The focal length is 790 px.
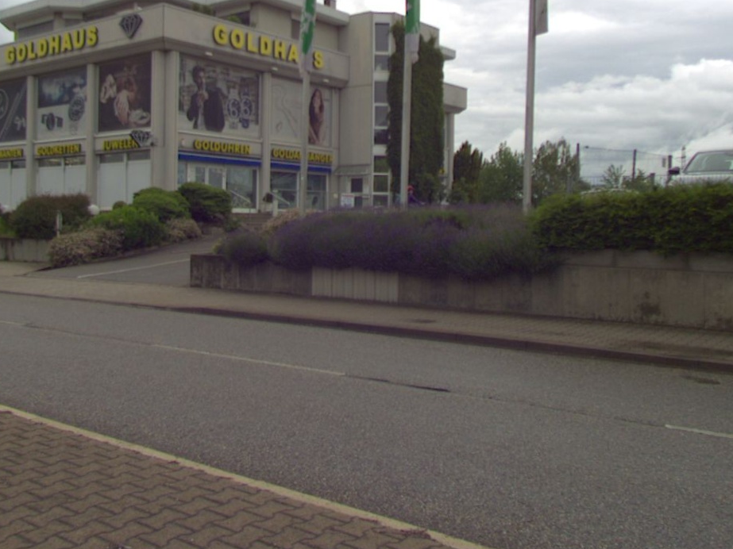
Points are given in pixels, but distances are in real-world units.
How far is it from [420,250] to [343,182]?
31.2 m

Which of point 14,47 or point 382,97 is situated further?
point 382,97

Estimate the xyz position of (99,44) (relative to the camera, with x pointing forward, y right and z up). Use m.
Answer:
(35.10, -12.35, 10.38)

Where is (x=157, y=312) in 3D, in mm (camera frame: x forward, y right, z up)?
(14028, -3752, -653)

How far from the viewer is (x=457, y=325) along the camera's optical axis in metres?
11.9

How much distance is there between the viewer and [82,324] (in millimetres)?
11793

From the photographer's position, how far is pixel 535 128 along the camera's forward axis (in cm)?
1387

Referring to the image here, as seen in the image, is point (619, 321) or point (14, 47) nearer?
point (619, 321)

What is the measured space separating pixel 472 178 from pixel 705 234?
117 feet

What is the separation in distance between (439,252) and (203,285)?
603 centimetres

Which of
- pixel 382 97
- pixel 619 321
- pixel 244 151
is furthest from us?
pixel 382 97

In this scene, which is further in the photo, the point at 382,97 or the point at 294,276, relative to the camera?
the point at 382,97

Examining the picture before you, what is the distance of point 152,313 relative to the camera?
13.6 meters

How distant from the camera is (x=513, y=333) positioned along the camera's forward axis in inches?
430

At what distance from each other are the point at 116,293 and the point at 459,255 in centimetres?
777

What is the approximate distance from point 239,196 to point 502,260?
27.6 meters

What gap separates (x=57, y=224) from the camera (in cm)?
2914

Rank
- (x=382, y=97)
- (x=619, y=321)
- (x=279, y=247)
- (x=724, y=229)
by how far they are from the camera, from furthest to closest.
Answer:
(x=382, y=97)
(x=279, y=247)
(x=619, y=321)
(x=724, y=229)

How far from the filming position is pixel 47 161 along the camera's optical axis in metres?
39.5

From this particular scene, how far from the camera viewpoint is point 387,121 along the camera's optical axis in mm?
45656

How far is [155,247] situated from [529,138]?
16346 millimetres

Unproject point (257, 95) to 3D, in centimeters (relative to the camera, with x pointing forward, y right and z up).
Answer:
(3878, -544, 869)

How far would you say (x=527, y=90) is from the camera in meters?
13.6
